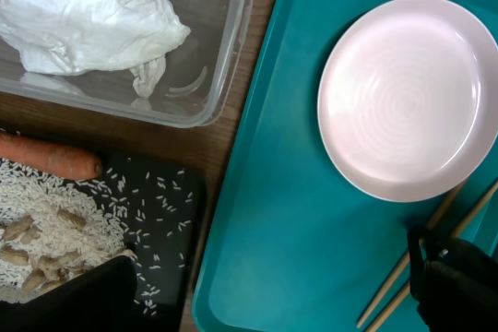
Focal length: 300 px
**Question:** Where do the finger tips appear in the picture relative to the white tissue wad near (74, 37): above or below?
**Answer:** below

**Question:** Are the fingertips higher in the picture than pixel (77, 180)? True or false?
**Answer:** false

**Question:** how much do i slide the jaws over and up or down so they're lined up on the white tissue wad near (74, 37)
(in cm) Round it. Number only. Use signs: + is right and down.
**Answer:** [-15, -6]

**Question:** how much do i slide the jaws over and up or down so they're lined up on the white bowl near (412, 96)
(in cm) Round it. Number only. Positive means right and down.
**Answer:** [+13, -1]

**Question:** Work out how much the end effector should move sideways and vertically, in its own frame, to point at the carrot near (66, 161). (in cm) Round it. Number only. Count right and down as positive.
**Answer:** [-17, +3]

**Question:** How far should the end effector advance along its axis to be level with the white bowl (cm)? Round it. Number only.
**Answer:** 22

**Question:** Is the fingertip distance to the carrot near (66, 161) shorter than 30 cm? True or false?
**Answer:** true

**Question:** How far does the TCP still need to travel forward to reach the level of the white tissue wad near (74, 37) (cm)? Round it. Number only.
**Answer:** 17

